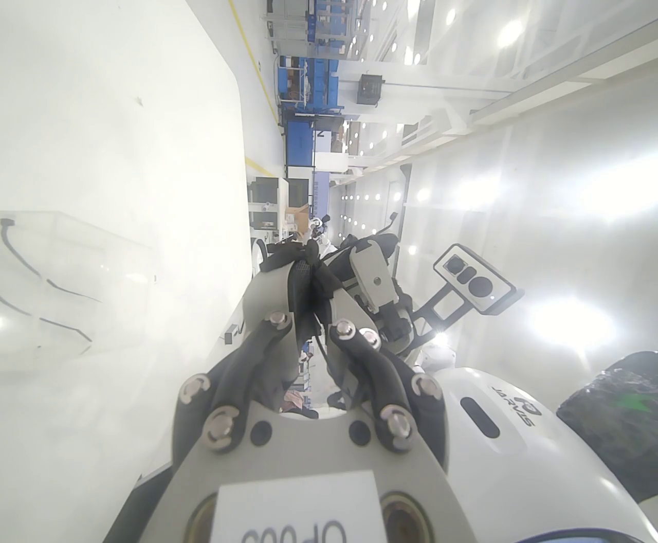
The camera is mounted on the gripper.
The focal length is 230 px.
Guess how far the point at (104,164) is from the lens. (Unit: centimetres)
22.2 centimetres
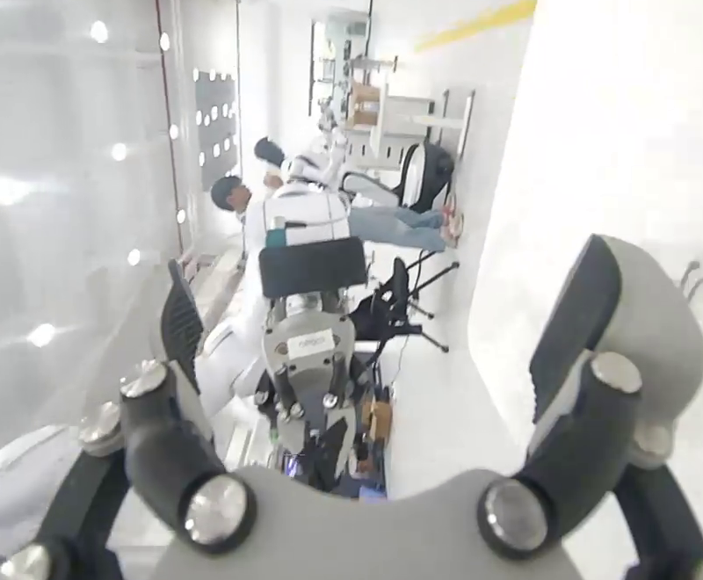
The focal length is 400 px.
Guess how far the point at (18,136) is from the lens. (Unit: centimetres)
418.5 centimetres
